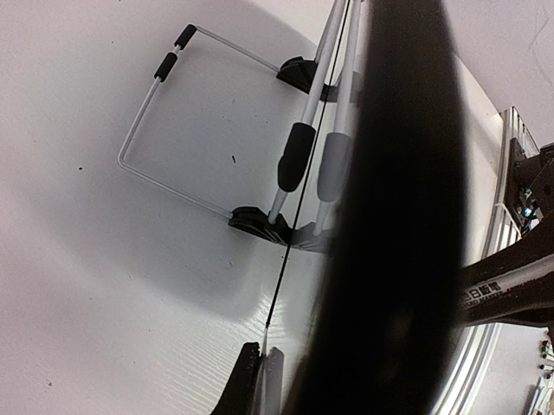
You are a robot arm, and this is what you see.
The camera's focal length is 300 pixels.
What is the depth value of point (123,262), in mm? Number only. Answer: 192
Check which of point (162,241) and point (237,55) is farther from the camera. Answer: point (237,55)
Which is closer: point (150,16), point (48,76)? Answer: point (48,76)
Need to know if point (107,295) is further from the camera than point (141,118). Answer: No.
